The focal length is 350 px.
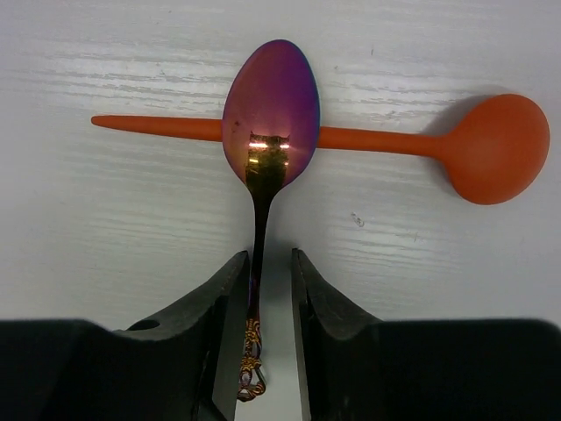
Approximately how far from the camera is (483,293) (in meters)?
0.15

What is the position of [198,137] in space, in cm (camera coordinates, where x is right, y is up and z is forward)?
(-3.2, 2.9, 13.2)

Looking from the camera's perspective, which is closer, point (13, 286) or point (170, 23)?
point (170, 23)

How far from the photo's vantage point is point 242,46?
12.5cm

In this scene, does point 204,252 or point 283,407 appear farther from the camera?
point 283,407

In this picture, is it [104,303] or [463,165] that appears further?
[104,303]

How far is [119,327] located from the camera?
0.528ft

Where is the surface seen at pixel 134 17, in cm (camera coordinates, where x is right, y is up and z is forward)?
(-5.2, 7.0, 12.2)

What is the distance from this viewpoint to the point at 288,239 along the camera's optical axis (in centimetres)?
14.7

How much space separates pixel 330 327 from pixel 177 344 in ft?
0.10

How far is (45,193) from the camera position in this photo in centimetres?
14.1

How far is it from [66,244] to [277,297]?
0.10m

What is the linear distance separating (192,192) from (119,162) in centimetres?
3.1

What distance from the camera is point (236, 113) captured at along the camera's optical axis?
122 mm

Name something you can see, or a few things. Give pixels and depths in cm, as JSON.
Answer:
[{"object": "orange plastic spoon", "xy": [495, 149], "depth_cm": 12.6}]

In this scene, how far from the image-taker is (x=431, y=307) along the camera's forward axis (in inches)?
6.19

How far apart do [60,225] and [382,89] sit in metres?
0.14

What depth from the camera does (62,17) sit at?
122 mm
